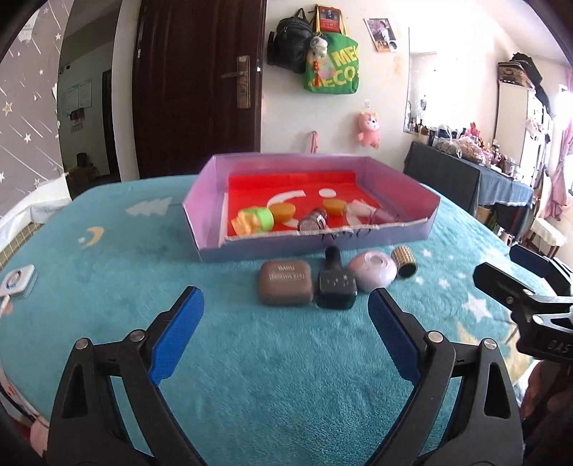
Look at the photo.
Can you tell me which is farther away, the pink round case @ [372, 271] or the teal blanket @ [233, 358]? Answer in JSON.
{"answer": "pink round case"}
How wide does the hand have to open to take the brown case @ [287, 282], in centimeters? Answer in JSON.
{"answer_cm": 4.6}
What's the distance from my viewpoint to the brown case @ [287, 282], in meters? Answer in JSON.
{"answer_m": 0.182}
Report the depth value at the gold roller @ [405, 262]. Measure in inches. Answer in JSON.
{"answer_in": 7.9}
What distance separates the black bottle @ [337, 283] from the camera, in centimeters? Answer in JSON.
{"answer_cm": 18.0}
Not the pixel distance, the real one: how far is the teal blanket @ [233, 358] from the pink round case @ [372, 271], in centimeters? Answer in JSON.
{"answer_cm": 14.0}
